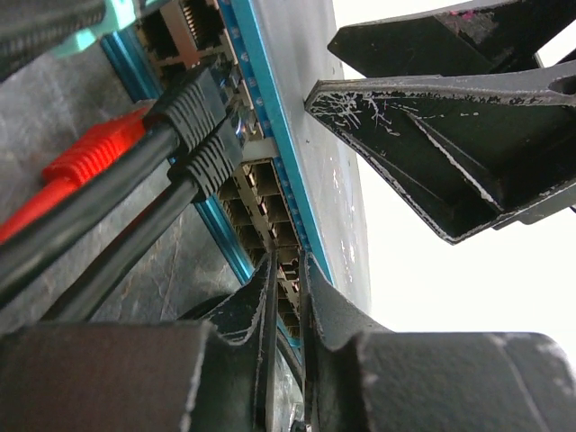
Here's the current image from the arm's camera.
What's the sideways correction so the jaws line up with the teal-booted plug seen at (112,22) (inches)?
left: 1.2 inches
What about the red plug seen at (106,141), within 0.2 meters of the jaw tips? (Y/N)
Y
